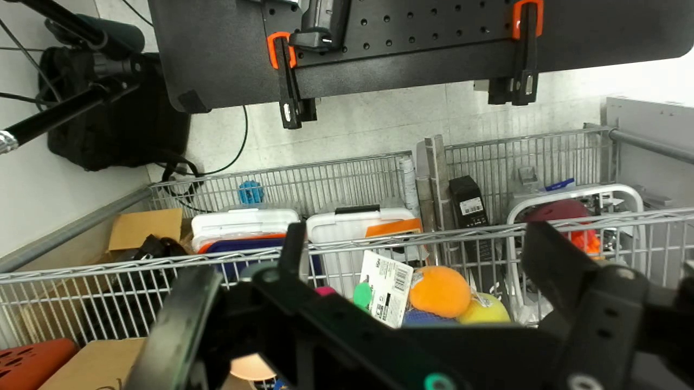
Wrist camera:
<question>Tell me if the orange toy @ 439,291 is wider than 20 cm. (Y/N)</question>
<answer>N</answer>
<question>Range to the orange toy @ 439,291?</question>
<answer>roughly 52.9 cm</answer>
